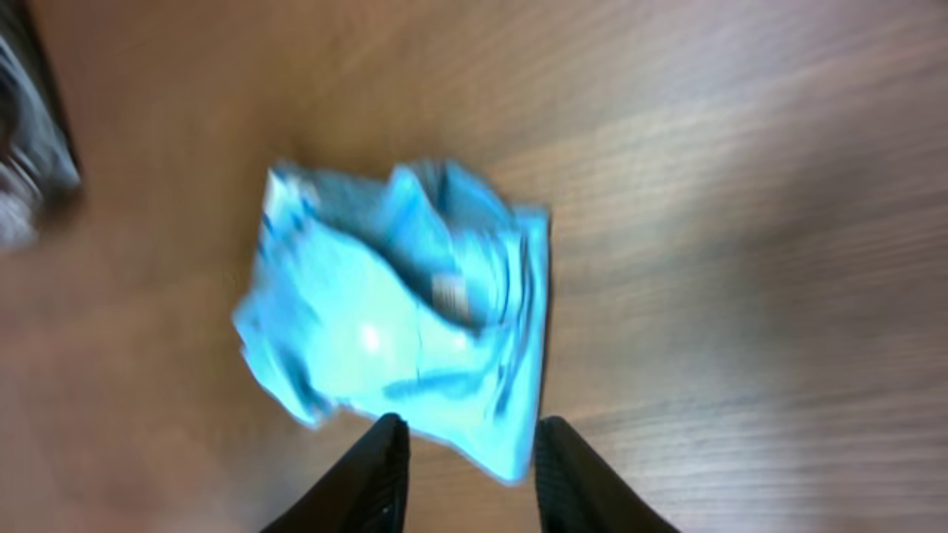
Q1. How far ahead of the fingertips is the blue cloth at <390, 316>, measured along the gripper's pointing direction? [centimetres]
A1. Moving straight along its axis, the tool tip reaches the level of the blue cloth at <390, 316> after 18.7 centimetres.

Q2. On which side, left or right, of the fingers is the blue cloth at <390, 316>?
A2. Compared with the jaws, the blue cloth at <390, 316> is off to the left.

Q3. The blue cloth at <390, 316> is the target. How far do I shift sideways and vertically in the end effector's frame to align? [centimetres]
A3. The in-plane displacement from the gripper axis to the blue cloth at <390, 316> amounts to 5.1 centimetres to the left and 8.3 centimetres down.

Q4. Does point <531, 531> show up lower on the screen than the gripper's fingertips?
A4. Yes.

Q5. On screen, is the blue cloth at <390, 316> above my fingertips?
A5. Yes.

